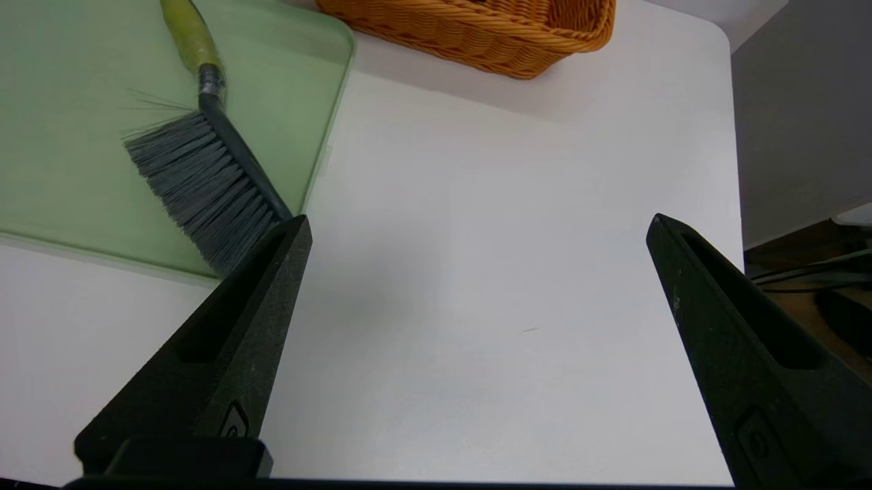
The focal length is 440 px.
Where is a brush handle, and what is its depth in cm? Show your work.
Position in the image: (195, 45)
Edges: (174, 42), (207, 28)
Size in pixels = sqrt((207 - 174)**2 + (42 - 28)**2) = 36 px
Actual size ~ 2.9 cm
Distance from the camera = focal length * actual size / size in pixels = 440 * 2.9 / 36 = 35.4 cm
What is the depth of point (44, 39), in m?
0.368
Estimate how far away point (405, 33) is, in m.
0.417
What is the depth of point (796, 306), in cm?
134.5
